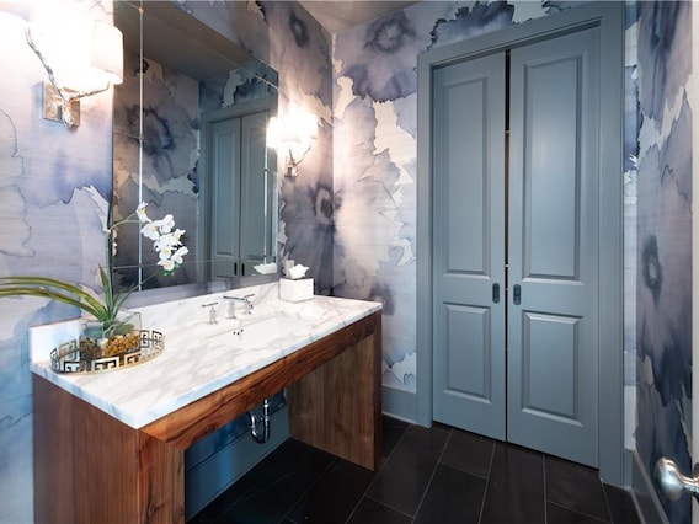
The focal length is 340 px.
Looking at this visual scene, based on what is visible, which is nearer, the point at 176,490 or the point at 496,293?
the point at 176,490

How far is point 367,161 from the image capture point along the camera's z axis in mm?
2387

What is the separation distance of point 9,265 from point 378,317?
1462mm

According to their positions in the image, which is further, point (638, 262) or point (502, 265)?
point (502, 265)

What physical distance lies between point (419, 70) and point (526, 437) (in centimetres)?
233

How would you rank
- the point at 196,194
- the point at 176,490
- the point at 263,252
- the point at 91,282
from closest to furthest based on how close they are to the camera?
the point at 176,490, the point at 91,282, the point at 196,194, the point at 263,252

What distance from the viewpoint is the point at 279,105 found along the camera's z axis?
6.70ft

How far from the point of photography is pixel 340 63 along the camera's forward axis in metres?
2.49

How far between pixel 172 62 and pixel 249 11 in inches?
25.4

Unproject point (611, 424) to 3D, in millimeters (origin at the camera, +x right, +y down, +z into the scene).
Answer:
(1322, 823, 1718)

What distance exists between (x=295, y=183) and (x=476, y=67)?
1320 millimetres

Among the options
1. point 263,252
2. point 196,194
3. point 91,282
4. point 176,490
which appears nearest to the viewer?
point 176,490

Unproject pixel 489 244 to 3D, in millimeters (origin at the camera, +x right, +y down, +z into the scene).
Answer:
(852, -109, 2083)

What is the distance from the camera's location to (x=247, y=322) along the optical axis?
5.40 feet

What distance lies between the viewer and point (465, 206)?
2.15 metres

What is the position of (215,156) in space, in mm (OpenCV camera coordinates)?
(-626, -495, 1630)

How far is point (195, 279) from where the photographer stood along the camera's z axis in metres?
1.56

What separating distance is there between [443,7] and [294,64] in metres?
0.98

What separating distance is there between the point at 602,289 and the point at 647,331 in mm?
290

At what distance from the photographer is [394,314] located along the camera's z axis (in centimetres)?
235

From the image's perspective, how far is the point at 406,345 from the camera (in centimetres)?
231

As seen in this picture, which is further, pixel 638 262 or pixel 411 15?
pixel 411 15

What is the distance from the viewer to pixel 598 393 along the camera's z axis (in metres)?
1.78
